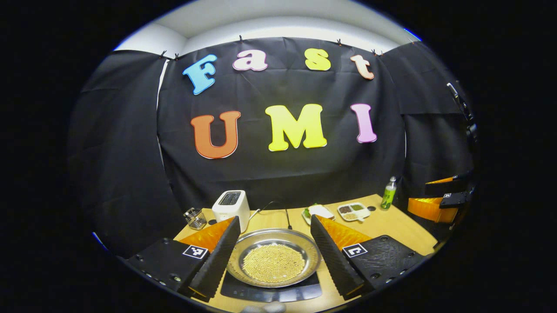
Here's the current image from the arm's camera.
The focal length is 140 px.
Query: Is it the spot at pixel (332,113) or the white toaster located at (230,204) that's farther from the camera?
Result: spot at pixel (332,113)
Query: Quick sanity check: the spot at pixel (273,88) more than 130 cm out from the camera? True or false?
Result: False
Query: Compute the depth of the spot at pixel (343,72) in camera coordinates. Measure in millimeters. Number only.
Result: 718
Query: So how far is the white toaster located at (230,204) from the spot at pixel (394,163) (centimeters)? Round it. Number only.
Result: 120
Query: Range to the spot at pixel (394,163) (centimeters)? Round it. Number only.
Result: 83
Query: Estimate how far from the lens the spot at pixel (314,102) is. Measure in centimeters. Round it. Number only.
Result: 78
